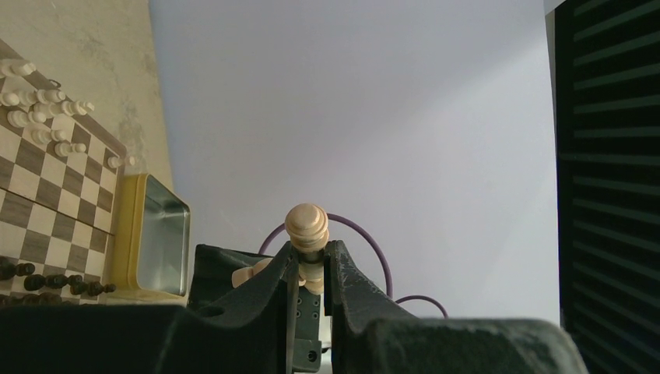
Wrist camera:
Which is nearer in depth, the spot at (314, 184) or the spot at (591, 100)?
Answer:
spot at (314, 184)
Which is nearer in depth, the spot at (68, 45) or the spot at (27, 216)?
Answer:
spot at (27, 216)
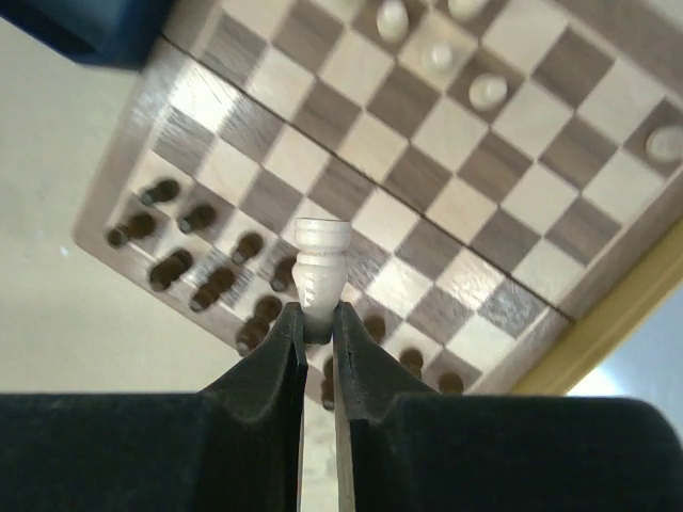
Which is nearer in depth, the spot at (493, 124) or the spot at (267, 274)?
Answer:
spot at (493, 124)
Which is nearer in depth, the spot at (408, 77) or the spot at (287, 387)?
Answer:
spot at (287, 387)
